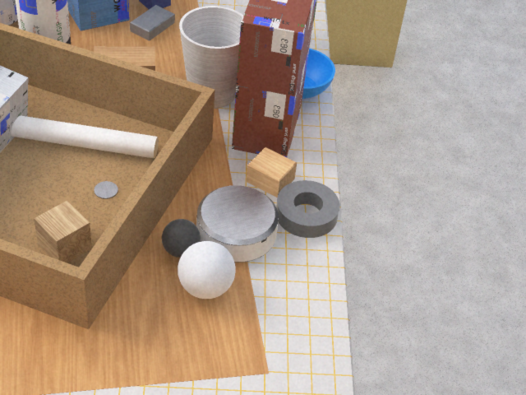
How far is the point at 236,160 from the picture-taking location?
106.5 centimetres

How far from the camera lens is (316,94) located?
3.707ft

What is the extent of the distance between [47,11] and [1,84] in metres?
0.120

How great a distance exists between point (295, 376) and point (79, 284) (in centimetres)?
21.8

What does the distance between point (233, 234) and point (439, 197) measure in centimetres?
153.4

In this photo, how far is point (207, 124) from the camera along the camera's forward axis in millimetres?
1049

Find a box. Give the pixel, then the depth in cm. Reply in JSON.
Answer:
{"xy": [271, 73], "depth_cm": 98.8}

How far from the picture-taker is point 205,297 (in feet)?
2.952

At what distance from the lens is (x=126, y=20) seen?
123.4cm

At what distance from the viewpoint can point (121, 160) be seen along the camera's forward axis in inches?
41.19

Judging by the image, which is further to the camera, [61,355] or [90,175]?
[90,175]

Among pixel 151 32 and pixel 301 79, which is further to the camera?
pixel 151 32

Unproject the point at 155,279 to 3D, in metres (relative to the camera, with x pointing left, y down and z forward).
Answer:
(0.108, 0.083, 0.935)

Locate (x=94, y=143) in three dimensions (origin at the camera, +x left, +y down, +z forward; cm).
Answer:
(19.0, -6.0, 103.8)

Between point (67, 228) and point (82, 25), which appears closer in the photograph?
point (67, 228)

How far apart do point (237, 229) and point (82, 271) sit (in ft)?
0.577

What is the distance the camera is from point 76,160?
1041 millimetres

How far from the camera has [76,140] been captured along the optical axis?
103.9 cm

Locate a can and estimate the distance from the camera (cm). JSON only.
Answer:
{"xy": [238, 221], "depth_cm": 95.1}
